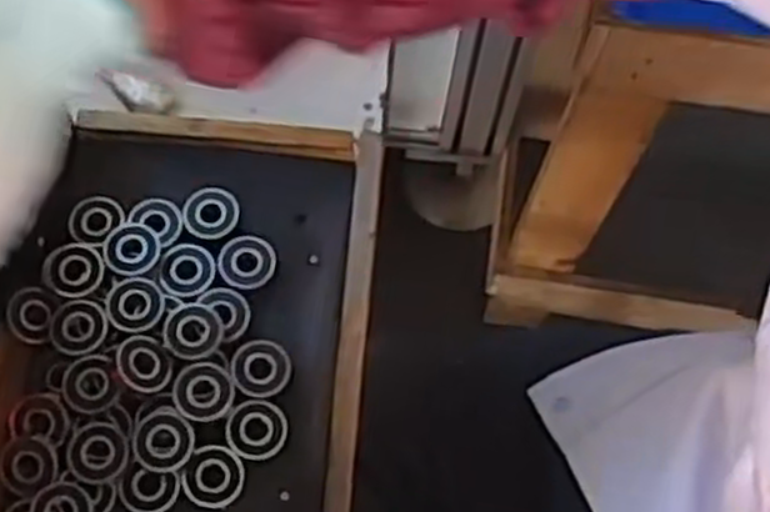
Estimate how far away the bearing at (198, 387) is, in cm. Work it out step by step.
Edge pixels: (170, 391), (235, 391)
True size ~ 3.3 cm
Apparent size = 235 - 170 = 65 px
Focal length ~ 1000 px
Distance from the camera = focal length * true size / apparent size = 1000 * 3.3 / 65 = 50.8 cm
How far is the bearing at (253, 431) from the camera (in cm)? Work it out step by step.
Edge pixels: (224, 431), (289, 431)
True size ~ 3.3 cm
Apparent size = 289 - 224 = 65 px
Distance from the camera = focal length * true size / apparent size = 1000 * 3.3 / 65 = 50.8 cm
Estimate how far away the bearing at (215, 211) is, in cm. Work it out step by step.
Edge pixels: (182, 214), (240, 214)
True size ~ 3.3 cm
Apparent size = 240 - 182 = 58 px
Distance from the camera = focal length * true size / apparent size = 1000 * 3.3 / 58 = 56.9 cm
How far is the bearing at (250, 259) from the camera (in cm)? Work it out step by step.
Edge pixels: (217, 263), (277, 263)
True size ~ 3.3 cm
Apparent size = 277 - 217 = 60 px
Distance from the camera = focal length * true size / apparent size = 1000 * 3.3 / 60 = 55.0 cm
